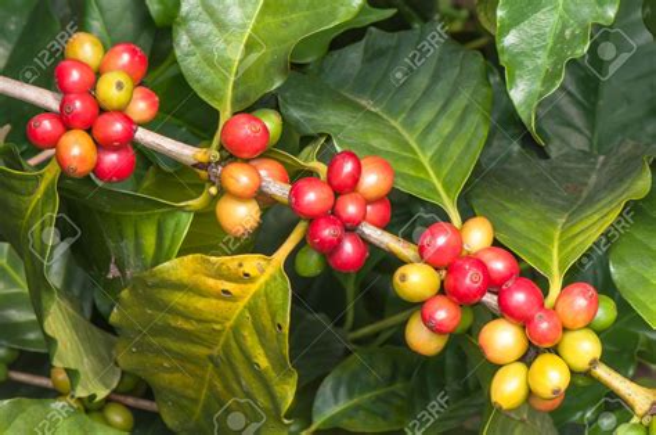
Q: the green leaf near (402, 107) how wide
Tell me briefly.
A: Edge to edge, the green leaf near (402, 107) spans 7 cm.
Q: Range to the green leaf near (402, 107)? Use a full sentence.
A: The green leaf near (402, 107) appears at a camera distance of 61 cm.
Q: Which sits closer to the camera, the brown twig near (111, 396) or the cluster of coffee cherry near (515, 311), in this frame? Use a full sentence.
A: Looking at the brown twig near (111, 396) and the cluster of coffee cherry near (515, 311), the camera sits closer to the cluster of coffee cherry.
